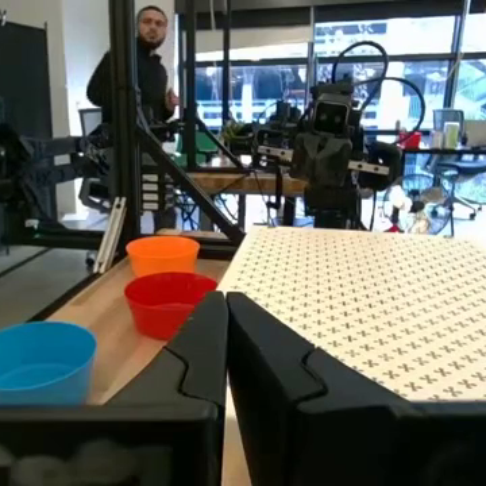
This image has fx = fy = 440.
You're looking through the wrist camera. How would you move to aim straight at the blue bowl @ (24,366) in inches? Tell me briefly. Just 7.0 in to the left and 8.5 in down.
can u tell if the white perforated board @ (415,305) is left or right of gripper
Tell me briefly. Confirmed: right.
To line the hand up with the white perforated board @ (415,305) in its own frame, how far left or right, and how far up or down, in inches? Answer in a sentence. Move the gripper 5.0 in to the right and 3.0 in down.
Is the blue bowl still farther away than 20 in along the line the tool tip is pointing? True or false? False
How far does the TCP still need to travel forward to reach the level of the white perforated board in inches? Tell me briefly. Around 5.7 in to go.
